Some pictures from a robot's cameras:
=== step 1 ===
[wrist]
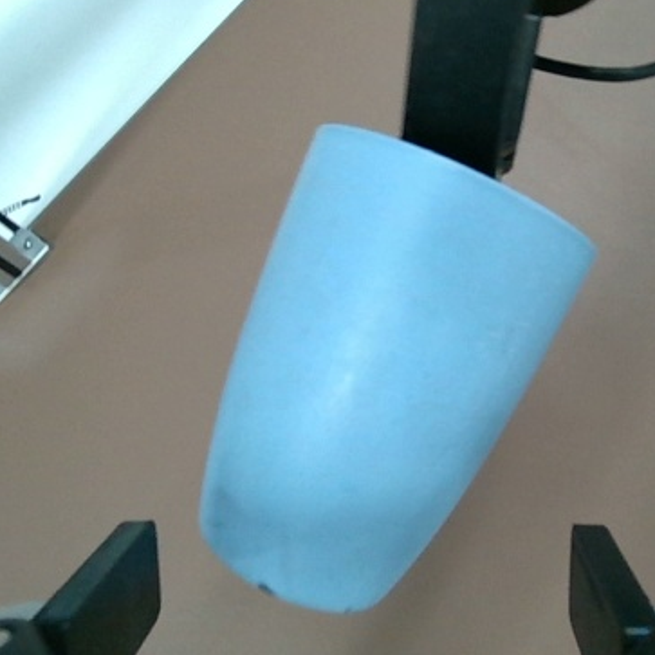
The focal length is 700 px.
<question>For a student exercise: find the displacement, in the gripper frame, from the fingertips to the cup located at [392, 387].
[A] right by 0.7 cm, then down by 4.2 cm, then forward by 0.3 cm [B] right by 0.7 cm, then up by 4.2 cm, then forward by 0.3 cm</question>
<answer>[B] right by 0.7 cm, then up by 4.2 cm, then forward by 0.3 cm</answer>
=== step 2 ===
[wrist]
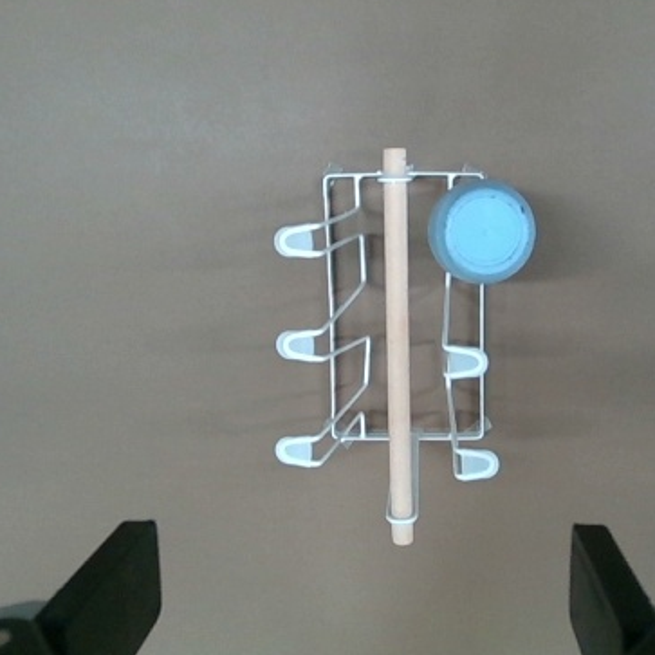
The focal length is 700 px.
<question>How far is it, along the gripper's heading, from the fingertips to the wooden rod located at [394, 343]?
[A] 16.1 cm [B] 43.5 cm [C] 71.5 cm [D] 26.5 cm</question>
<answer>[D] 26.5 cm</answer>
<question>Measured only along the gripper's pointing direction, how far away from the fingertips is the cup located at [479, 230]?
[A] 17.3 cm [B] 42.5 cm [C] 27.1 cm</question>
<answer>[C] 27.1 cm</answer>
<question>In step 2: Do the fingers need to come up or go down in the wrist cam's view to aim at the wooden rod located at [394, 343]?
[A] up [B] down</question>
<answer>[A] up</answer>
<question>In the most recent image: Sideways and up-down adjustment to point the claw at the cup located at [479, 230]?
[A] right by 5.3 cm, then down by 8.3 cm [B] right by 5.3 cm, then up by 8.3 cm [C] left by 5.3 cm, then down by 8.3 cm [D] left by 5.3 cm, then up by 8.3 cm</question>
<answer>[B] right by 5.3 cm, then up by 8.3 cm</answer>
